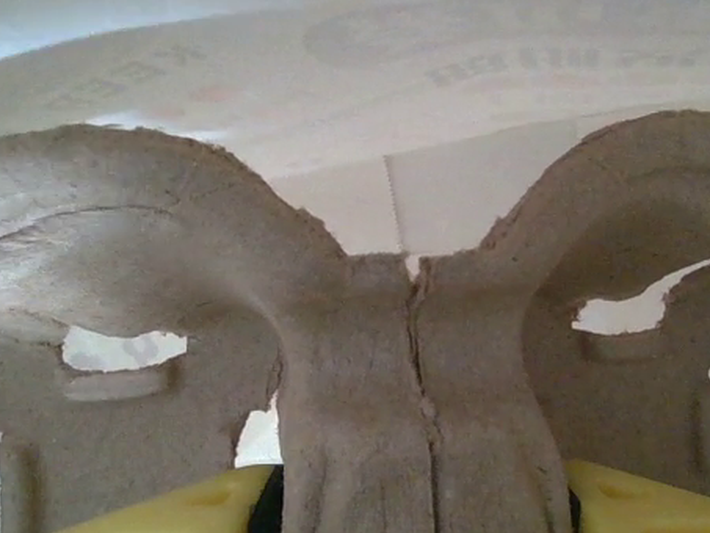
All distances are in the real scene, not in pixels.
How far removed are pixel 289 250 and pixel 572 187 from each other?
34 mm

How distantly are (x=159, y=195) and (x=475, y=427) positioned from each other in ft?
0.144

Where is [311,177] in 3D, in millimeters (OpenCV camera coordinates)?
(-18, -38, 262)

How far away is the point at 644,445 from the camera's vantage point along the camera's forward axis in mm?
93

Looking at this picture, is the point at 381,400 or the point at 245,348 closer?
the point at 381,400

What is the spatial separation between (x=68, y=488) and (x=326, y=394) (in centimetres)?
5.3

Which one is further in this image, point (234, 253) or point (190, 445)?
point (190, 445)

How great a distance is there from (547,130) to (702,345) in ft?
0.483

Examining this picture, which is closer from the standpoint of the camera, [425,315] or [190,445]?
[425,315]

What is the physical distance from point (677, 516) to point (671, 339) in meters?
0.036

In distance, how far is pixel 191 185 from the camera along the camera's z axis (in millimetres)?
71

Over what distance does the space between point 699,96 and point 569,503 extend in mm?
198

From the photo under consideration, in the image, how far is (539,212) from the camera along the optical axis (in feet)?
0.227

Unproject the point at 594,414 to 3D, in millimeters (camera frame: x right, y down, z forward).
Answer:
(37, 23, 91)

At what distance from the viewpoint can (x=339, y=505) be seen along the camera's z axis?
6.7cm

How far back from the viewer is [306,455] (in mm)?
70

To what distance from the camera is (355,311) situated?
73 millimetres

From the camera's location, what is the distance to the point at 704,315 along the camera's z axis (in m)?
0.095

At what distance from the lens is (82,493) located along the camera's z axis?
3.89 inches

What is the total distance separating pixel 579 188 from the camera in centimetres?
6.9

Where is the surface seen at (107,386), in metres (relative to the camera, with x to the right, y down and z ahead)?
(-0.038, 0.018, 0.098)
